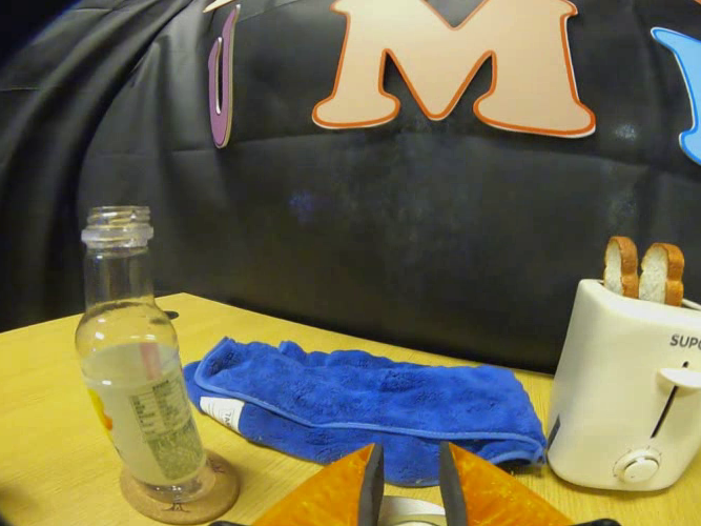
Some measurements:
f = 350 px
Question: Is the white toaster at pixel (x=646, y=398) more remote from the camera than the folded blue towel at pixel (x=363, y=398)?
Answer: Nope

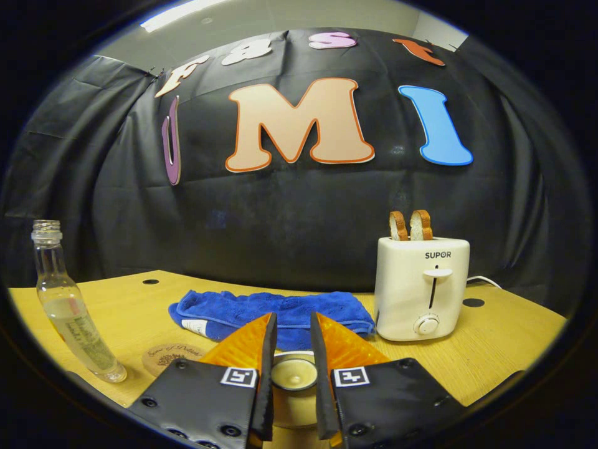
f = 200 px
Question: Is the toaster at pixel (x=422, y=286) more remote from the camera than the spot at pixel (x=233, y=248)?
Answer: Nope

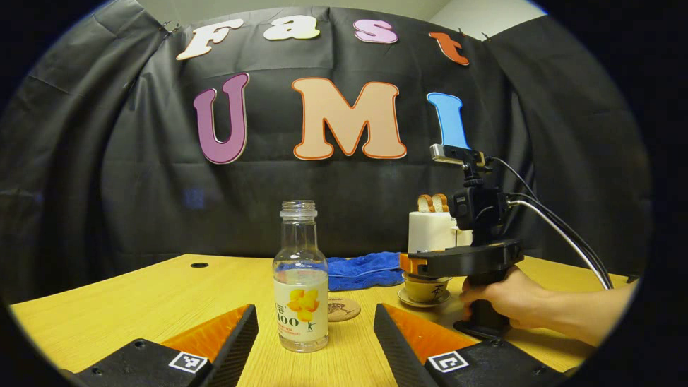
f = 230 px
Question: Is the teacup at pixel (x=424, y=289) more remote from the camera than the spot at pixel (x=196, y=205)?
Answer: Nope

